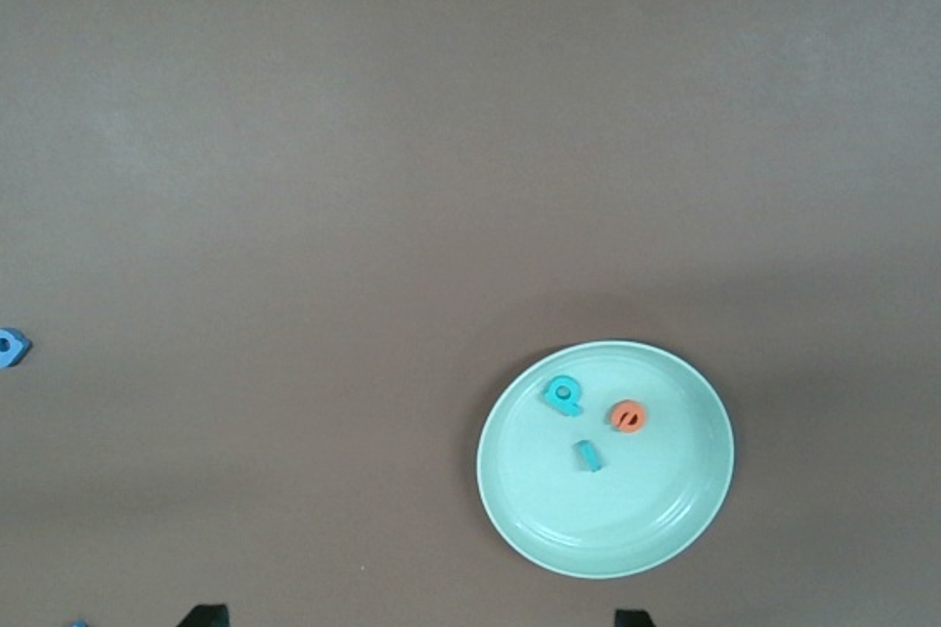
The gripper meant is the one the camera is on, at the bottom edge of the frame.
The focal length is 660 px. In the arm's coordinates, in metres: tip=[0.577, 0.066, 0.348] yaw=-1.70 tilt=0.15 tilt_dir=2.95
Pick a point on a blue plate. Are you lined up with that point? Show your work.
Blue plate: at (612, 522)
Spot straight below the gripper: (456, 344)
Offset right in the image ≈ 0.127 m
Offset up in the image ≈ -0.151 m
Image right, in the arm's axes = (cos(yaw), sin(yaw)) = (cos(-1.70), sin(-1.70)) = (-0.129, -0.992)
Image up, in the arm's axes = (-sin(yaw), cos(yaw)) = (0.992, -0.129)
Move = offset right × image right + offset up × image up = 0.127 × (-0.129, -0.992) + (-0.151) × (0.992, -0.129) = (-0.166, -0.107) m
Target = tip + move = (0.577, 0.066) + (-0.166, -0.107) = (0.411, -0.041) m
Distance to move = √((-0.166)² + (-0.107)²) = 0.197 m
Lined up (within 0.02 m)? 0.197 ≥ 0.02, so no
